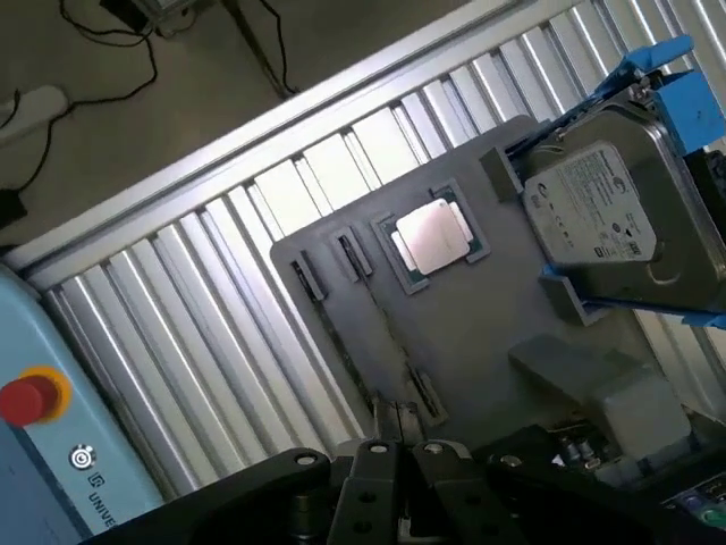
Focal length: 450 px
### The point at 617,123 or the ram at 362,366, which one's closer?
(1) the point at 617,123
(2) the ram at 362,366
1

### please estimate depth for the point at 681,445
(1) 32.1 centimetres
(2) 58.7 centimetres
1

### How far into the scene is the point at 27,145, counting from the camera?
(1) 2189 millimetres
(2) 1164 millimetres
2

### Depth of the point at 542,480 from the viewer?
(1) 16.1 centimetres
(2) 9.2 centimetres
2

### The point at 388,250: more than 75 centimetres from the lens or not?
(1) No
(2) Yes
1

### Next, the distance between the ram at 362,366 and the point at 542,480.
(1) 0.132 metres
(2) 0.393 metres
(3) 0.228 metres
3

